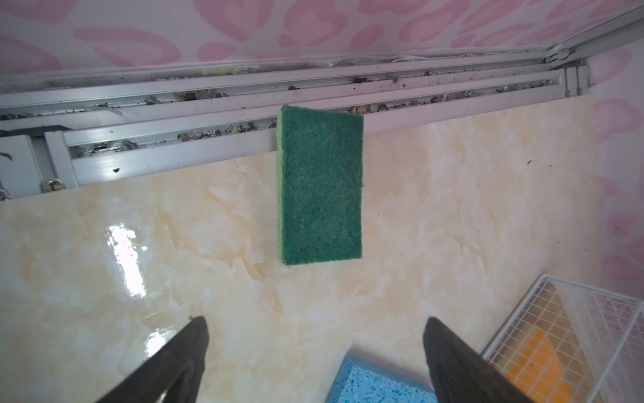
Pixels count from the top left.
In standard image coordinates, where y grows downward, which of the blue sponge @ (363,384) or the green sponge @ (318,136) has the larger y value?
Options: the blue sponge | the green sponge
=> the blue sponge
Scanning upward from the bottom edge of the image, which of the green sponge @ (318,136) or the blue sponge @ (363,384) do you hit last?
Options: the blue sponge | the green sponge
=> the green sponge
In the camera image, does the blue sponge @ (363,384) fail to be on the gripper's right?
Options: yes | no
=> no
